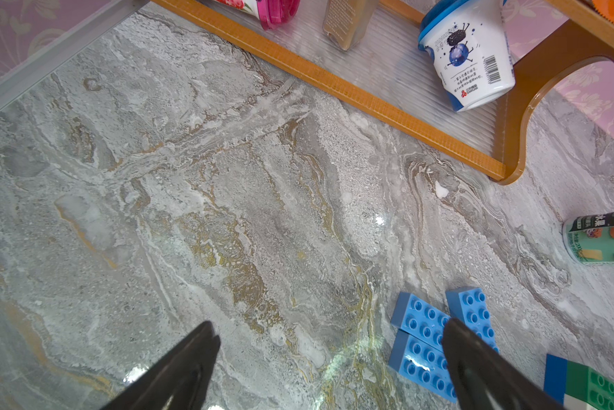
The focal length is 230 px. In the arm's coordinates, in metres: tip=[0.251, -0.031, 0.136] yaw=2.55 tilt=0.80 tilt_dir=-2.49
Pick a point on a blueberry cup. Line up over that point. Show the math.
Blueberry cup: at (465, 61)
Spot straight below the gripper: (287, 297)
Gap right in the image ≈ 0.182 m
Gap up in the image ≈ 0.235 m
Image right, in the arm's axes = (cos(yaw), sin(yaw)) = (cos(2.55), sin(2.55)) = (-0.830, 0.558)
Image up, in the arm's axes = (-sin(yaw), cos(yaw)) = (-0.558, -0.830)
Move = gap right × image right + gap up × image up = 0.182 × (-0.830, 0.558) + 0.235 × (-0.558, -0.830) = (-0.282, -0.093) m
Target = tip + move = (0.251, -0.031) + (-0.282, -0.093) = (-0.031, -0.124) m
Length of the move = √((-0.282)² + (-0.093)²) = 0.297 m
Already lined up (within 0.02 m)? 0.297 ≥ 0.02, so no
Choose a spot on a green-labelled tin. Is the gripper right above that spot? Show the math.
Green-labelled tin: at (596, 240)
Spot straight below the gripper: (287, 297)
Gap right in the image ≈ 0.383 m
Gap up in the image ≈ 0.052 m
Image right, in the arm's axes = (cos(yaw), sin(yaw)) = (cos(2.55), sin(2.55)) = (-0.830, 0.558)
Image up, in the arm's axes = (-sin(yaw), cos(yaw)) = (-0.558, -0.830)
Move = gap right × image right + gap up × image up = 0.383 × (-0.830, 0.558) + 0.052 × (-0.558, -0.830) = (-0.347, 0.171) m
Target = tip + move = (0.251, -0.031) + (-0.347, 0.171) = (-0.096, 0.140) m
Length of the move = √((-0.347)² + 0.171²) = 0.387 m
Lined up (within 0.02 m)? 0.387 ≥ 0.02, so no
